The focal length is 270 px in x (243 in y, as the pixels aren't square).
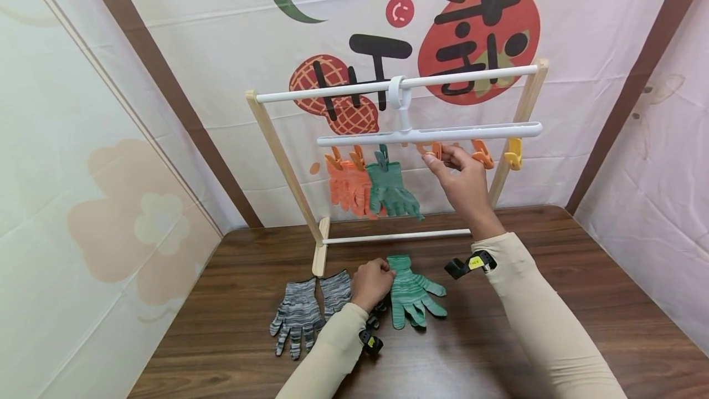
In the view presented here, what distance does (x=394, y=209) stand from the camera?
59.3 cm

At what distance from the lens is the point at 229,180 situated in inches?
27.33

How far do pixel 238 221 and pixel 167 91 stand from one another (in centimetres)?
41.2

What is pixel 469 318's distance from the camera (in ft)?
1.751

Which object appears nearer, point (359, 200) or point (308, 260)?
point (359, 200)

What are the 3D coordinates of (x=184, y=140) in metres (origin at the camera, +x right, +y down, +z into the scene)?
(-0.431, -0.155, 0.625)

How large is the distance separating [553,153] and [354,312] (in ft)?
2.095

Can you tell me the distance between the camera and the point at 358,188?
22.37 inches

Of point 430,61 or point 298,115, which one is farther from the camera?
point 298,115

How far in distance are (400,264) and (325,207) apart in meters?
0.306

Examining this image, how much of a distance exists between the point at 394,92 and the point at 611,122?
580mm

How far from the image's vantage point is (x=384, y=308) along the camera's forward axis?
0.544 meters

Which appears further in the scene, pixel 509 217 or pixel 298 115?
pixel 509 217

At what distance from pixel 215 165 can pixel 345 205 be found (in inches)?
13.53

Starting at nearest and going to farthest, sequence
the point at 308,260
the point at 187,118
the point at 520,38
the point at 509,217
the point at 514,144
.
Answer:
the point at 514,144, the point at 520,38, the point at 187,118, the point at 308,260, the point at 509,217

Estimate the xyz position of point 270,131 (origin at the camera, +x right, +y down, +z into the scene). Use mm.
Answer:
(-164, -127, 447)

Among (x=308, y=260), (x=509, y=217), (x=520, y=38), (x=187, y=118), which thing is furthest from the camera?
(x=509, y=217)

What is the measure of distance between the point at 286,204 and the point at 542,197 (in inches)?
29.29

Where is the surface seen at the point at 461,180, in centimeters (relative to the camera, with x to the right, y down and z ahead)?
(12.9, -2.9, 36.8)

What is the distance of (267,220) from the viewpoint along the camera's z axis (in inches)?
31.51

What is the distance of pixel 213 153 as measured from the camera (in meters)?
0.633

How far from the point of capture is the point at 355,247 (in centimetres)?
71.0

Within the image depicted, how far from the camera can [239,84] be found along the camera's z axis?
20.85 inches
